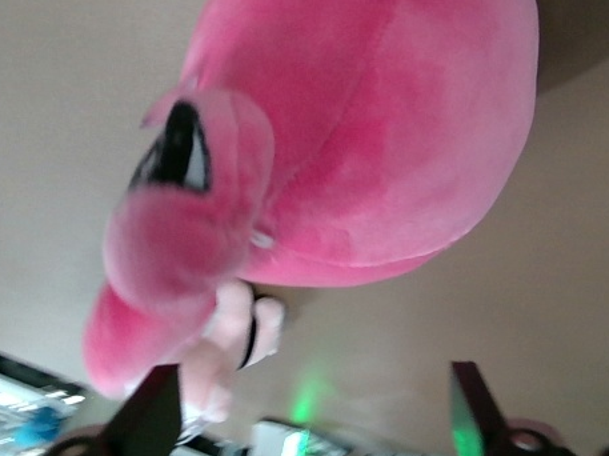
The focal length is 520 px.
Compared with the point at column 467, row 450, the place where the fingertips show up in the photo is higher.
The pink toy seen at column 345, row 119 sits 0.082 m from the gripper's fingertips.
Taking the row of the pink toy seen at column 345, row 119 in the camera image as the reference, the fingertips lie below it.
